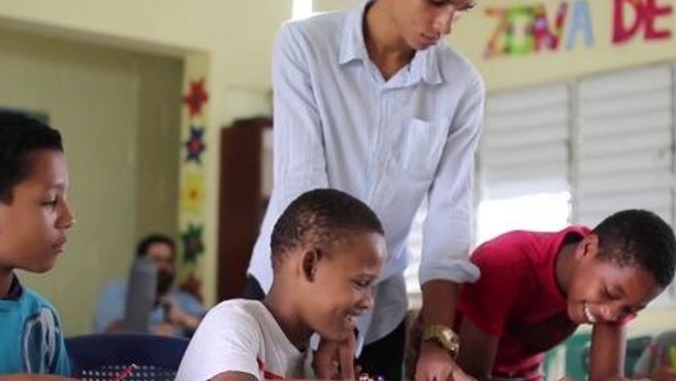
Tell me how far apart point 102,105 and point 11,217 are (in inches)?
222

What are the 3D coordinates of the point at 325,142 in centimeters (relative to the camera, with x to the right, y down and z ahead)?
(-2, -8, 194)

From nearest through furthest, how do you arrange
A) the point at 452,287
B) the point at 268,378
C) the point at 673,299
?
the point at 268,378 → the point at 452,287 → the point at 673,299

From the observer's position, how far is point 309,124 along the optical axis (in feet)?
6.26

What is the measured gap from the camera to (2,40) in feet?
22.0

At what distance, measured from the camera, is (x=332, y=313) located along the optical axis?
1619 mm

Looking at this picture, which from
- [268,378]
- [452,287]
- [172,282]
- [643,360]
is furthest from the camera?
[172,282]

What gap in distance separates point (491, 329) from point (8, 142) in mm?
843

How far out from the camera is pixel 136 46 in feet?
21.5

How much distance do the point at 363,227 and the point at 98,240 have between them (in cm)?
567

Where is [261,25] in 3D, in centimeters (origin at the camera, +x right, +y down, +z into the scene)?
(-43, -92, 682)

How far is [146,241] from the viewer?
20.9 feet

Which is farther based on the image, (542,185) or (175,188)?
(175,188)

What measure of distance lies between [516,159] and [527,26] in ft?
2.21

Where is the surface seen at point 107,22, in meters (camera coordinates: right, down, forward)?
(-1.18, -0.86, 6.25)

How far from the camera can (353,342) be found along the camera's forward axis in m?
1.72

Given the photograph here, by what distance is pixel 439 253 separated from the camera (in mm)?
1947

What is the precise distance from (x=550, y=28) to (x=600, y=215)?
99 centimetres

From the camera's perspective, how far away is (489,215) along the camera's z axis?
6.29 meters

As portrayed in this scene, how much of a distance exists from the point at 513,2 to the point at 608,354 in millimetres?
4398

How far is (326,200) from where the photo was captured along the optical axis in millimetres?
1663

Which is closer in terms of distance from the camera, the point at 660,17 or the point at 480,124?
the point at 480,124
